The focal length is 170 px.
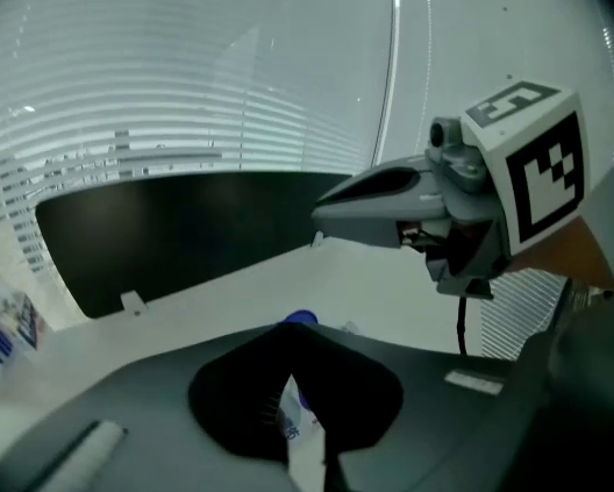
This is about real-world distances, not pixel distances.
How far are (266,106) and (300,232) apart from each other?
1.101ft

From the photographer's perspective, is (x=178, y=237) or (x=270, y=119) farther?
(x=270, y=119)

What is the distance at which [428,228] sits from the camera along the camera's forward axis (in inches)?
3.56

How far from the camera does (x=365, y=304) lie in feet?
1.341

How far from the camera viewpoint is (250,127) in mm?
288

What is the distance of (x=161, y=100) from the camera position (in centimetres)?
16.1

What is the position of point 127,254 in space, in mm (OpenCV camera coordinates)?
(-290, 16, 202)

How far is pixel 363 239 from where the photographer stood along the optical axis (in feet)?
0.382

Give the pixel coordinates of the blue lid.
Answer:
[299, 318]

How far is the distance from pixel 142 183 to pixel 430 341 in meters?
0.620

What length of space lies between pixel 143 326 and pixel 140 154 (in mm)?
302

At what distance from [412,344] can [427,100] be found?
2.707ft

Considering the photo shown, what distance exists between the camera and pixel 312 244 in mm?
587

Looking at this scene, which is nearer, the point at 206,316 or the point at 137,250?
the point at 137,250

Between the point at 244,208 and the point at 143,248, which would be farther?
the point at 244,208

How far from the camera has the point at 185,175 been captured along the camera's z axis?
0.751ft

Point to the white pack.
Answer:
(299, 414)

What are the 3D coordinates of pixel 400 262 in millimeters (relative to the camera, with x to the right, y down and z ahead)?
(345, 61, 614)

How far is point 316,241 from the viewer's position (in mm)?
589
